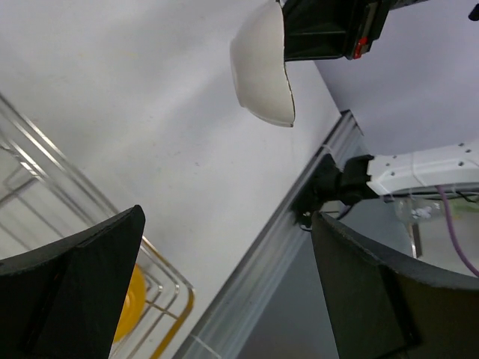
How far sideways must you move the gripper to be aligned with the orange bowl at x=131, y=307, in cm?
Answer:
10.9 to the left
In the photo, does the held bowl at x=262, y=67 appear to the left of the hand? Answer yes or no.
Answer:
no
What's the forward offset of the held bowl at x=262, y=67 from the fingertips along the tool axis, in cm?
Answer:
10.0
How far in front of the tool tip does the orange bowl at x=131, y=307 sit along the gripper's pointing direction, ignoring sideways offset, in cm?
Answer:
1.1
